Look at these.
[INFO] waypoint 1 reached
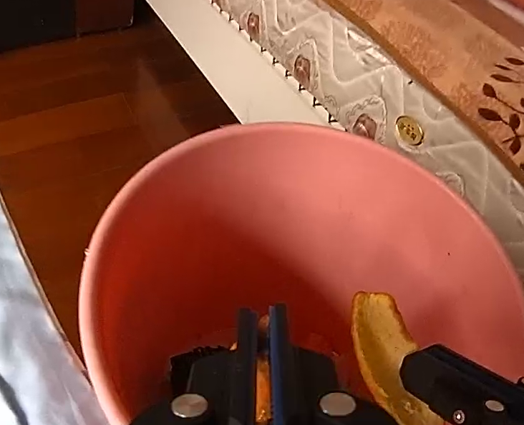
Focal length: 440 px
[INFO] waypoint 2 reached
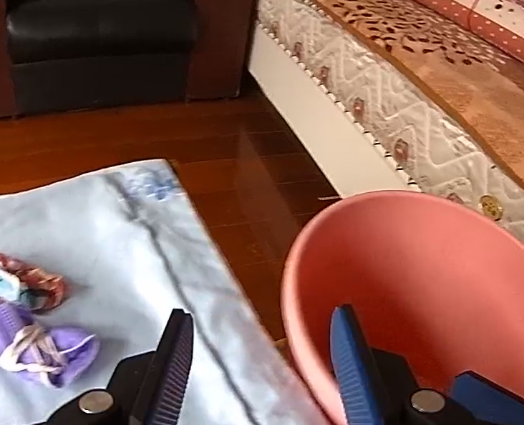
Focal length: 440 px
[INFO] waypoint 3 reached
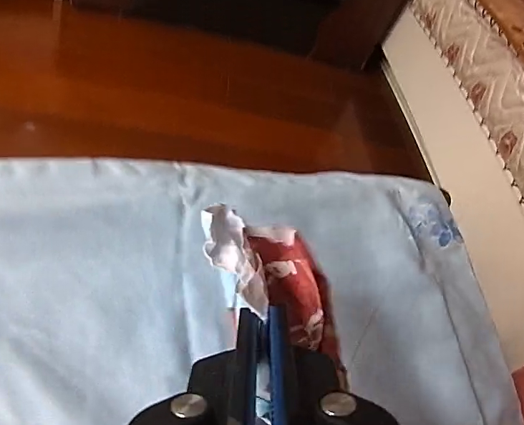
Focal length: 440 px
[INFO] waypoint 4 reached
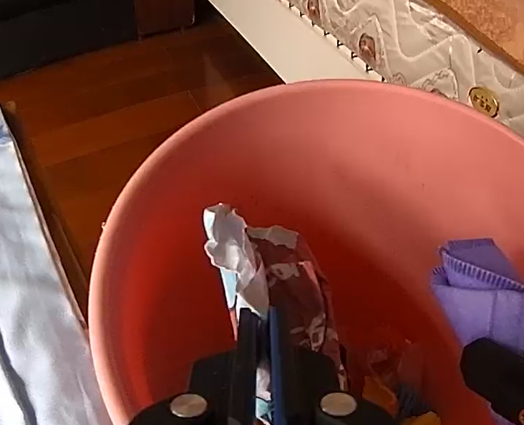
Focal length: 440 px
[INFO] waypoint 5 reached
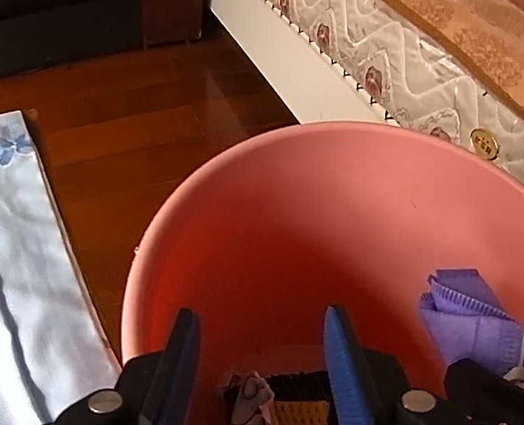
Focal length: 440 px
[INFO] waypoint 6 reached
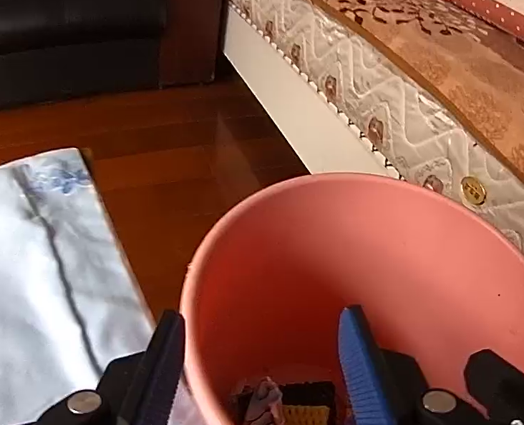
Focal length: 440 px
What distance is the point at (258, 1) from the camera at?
1.04 meters
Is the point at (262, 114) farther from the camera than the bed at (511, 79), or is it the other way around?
the point at (262, 114)
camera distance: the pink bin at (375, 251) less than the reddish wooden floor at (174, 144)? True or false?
true
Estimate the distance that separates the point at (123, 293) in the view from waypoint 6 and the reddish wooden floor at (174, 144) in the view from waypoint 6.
0.96 meters
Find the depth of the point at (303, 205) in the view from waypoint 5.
0.25 meters
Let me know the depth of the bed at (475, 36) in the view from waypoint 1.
0.49 meters
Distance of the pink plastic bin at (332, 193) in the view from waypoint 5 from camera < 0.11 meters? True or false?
false
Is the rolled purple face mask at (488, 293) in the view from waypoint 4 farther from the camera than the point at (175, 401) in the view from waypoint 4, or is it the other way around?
the rolled purple face mask at (488, 293) in the view from waypoint 4
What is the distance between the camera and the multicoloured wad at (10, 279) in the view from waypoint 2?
0.24 meters
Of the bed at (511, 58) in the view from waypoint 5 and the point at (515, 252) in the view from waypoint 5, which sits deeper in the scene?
the bed at (511, 58) in the view from waypoint 5
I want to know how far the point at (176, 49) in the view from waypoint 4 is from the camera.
1.18 meters
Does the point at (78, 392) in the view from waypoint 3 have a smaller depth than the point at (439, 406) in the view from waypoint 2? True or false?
false
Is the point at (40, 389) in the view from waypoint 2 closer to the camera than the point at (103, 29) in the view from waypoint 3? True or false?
true
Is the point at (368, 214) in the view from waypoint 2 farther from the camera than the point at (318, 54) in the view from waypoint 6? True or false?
false
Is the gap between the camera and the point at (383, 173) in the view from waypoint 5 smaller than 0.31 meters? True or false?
true
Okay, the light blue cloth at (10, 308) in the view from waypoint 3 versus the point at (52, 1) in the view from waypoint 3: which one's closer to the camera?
the light blue cloth at (10, 308) in the view from waypoint 3
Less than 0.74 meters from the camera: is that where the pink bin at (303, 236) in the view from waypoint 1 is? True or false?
true
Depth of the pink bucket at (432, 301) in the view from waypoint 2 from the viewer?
0.39 meters
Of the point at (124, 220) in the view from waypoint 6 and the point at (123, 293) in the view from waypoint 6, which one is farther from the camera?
the point at (124, 220) in the view from waypoint 6
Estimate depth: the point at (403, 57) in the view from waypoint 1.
0.49 meters
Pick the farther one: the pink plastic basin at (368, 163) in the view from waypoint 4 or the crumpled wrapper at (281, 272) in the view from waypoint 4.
the pink plastic basin
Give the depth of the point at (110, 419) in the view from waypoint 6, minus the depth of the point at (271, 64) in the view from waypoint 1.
-0.67 meters
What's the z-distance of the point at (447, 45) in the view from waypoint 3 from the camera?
0.96 meters
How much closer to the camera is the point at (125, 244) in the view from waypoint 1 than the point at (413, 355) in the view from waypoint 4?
0.12 meters
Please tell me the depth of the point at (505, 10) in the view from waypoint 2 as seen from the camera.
0.74 meters
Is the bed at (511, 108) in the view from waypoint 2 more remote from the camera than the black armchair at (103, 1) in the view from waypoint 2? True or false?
false
